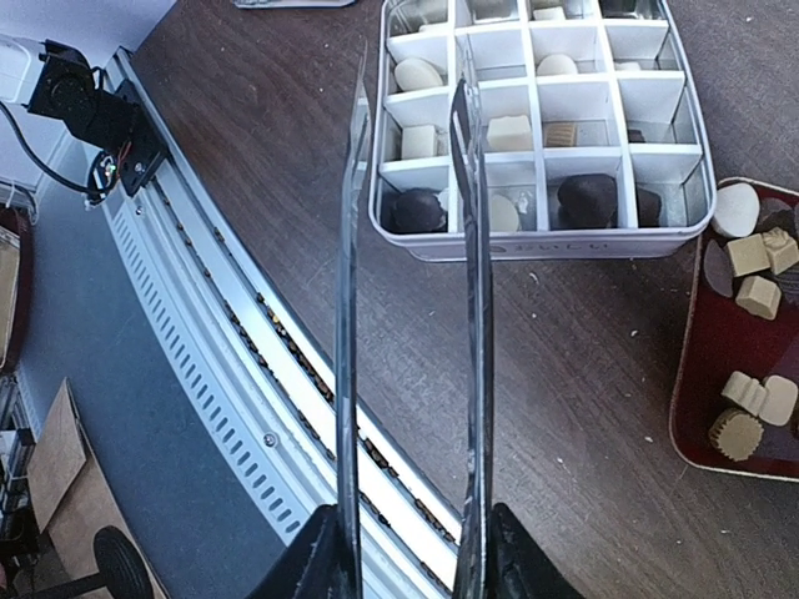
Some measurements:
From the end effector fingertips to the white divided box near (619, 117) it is 206mm.
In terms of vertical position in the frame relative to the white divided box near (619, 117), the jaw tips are further down.
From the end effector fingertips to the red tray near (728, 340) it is 215mm.
